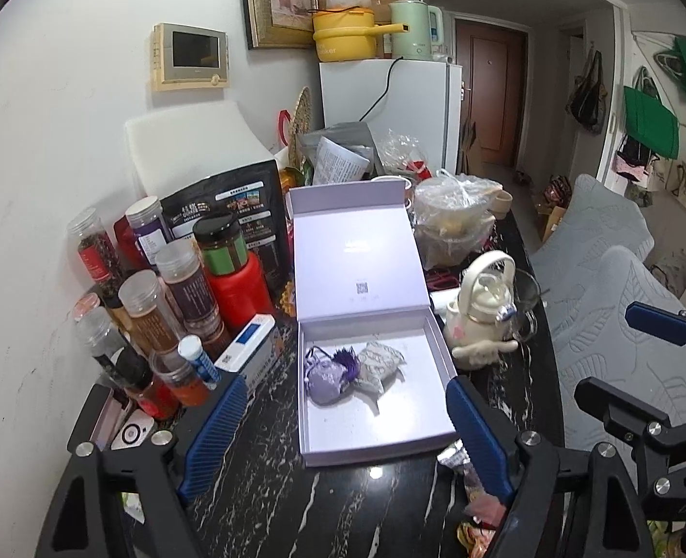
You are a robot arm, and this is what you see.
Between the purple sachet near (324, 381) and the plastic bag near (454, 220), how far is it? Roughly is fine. 0.39 m.
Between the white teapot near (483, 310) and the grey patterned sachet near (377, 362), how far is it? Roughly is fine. 0.17 m.
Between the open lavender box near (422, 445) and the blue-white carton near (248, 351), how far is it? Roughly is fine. 0.28 m.
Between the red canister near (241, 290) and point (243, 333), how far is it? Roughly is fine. 0.07 m.
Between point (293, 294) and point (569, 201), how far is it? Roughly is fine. 2.38 m.
